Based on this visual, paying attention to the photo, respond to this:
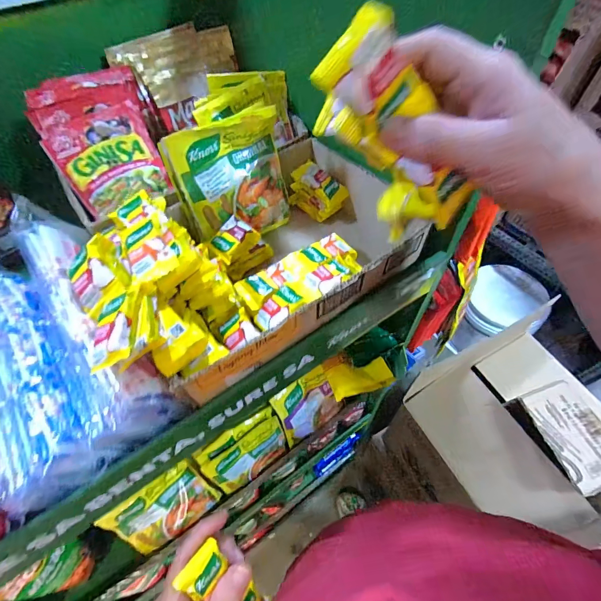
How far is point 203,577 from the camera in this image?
26.1 cm

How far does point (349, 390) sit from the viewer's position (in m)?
0.454

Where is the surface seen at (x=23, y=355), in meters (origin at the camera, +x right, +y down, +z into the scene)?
(-0.210, 0.042, 0.261)

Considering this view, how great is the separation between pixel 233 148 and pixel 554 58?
3.239 feet

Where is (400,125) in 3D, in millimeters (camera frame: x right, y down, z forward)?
(54, -94, 186)

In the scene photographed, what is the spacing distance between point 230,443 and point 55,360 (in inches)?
9.62

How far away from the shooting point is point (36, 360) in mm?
260

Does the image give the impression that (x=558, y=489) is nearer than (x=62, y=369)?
No

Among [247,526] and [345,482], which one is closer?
[247,526]

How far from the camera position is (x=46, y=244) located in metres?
0.276

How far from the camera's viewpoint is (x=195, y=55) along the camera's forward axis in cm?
45.1

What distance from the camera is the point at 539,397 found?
0.624 metres

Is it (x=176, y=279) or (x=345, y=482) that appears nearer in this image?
(x=176, y=279)

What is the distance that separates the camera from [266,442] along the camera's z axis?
0.472 m

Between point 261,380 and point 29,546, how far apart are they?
194 mm

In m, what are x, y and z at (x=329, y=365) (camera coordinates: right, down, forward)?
(0.039, 0.087, 0.463)

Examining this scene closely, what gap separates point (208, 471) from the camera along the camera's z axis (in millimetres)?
434

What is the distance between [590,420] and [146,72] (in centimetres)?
88.7

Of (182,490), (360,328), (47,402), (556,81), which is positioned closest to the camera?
(47,402)

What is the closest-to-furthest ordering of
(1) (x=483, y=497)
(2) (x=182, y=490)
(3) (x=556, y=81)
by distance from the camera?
(2) (x=182, y=490) < (1) (x=483, y=497) < (3) (x=556, y=81)

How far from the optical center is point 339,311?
0.308 metres

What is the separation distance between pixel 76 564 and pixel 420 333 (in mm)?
530
